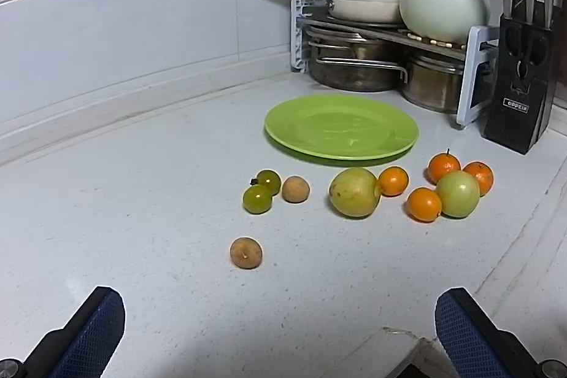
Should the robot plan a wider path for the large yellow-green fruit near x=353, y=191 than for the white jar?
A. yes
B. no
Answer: B
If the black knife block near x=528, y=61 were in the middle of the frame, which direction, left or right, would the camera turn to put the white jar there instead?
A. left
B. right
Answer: A
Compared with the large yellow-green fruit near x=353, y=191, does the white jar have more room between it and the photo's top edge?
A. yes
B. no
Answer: B
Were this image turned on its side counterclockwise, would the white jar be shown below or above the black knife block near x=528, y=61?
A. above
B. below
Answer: B
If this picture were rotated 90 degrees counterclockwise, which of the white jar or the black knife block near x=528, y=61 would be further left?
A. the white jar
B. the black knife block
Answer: A
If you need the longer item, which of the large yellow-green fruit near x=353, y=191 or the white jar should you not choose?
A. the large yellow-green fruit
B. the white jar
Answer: A
